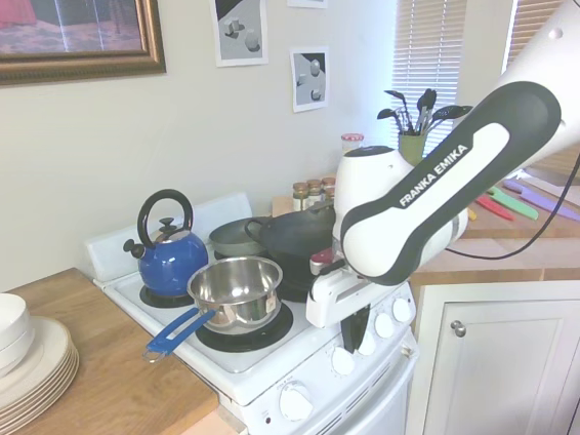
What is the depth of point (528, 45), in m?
0.353
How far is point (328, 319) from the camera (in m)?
0.591
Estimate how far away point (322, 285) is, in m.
0.574
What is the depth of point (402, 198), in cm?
40.8
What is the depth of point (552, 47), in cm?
32.6
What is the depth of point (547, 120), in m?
0.319
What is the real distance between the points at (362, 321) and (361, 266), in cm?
24.3
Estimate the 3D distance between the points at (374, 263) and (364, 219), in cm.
5.0
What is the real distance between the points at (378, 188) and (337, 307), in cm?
18.7
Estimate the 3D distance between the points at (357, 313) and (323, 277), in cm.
11.8
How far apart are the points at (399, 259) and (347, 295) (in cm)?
19.1
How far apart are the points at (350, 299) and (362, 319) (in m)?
0.075
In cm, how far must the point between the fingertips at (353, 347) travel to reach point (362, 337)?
2.9
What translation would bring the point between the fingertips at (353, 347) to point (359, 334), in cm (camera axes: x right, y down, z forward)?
0.5, -2.7, -2.0
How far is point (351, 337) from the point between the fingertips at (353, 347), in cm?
3.9
